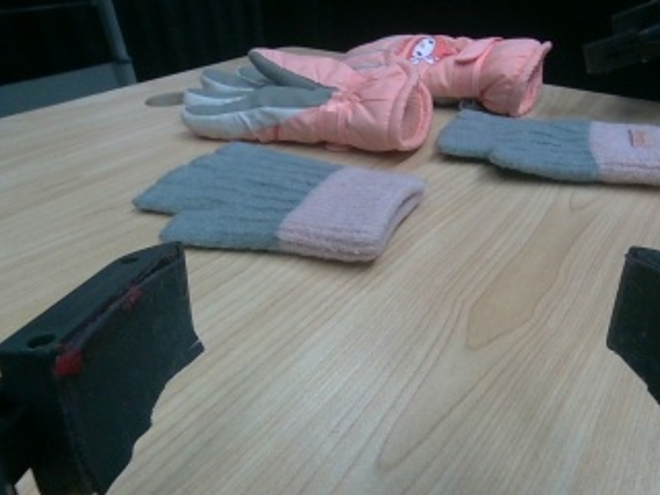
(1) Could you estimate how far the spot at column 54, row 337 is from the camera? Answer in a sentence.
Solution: Measured from the camera, the spot at column 54, row 337 is 6cm away.
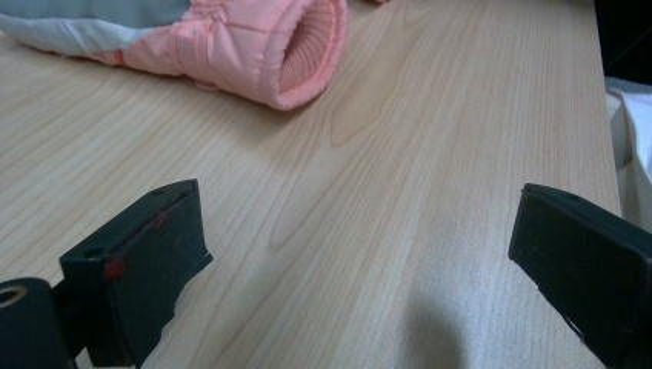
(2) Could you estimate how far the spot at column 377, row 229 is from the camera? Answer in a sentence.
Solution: Measured from the camera, the spot at column 377, row 229 is 13cm away.
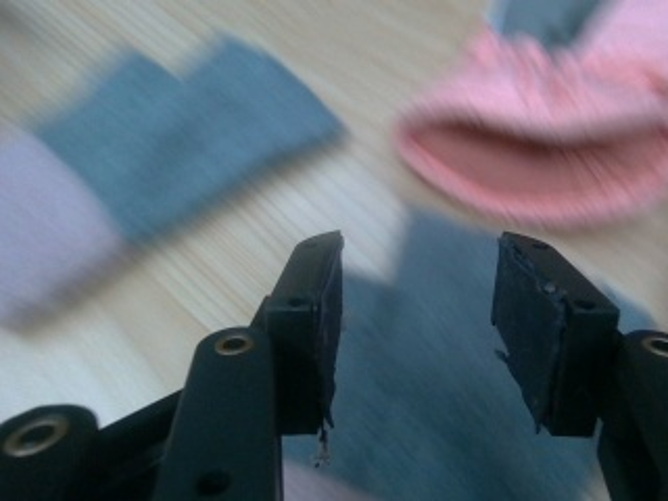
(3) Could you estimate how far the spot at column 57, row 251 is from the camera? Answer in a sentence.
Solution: Measured from the camera, the spot at column 57, row 251 is 18cm away.
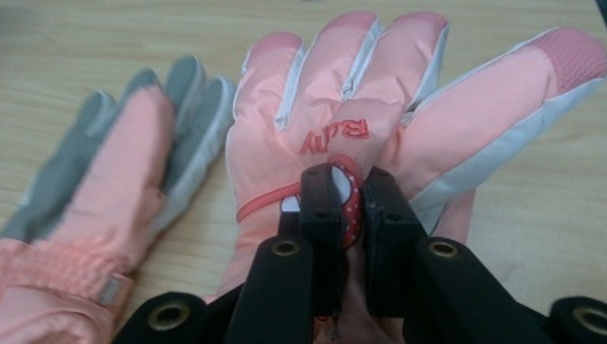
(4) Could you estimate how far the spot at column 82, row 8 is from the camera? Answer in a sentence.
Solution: Measured from the camera, the spot at column 82, row 8 is 36cm away.
